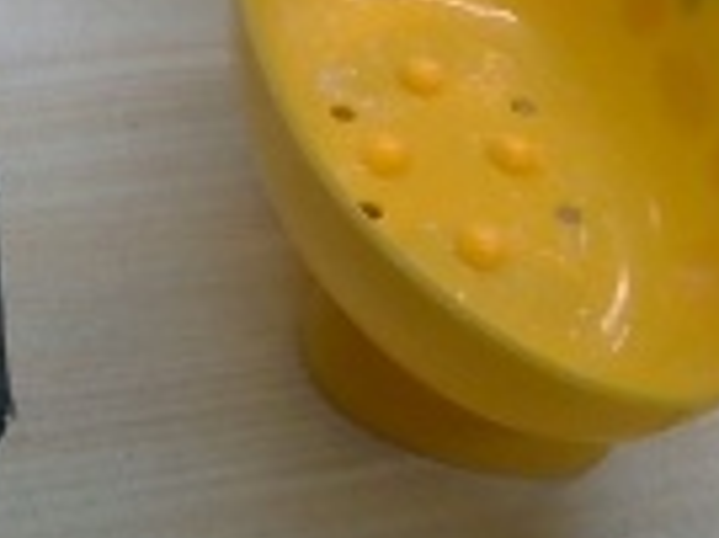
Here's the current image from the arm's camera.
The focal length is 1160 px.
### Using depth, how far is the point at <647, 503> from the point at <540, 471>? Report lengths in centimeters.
1.7

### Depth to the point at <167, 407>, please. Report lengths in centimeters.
17.4

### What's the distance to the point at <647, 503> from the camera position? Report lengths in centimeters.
18.2

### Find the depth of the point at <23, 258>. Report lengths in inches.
7.3

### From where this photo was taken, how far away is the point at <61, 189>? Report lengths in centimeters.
19.5

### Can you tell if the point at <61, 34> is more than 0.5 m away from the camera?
No

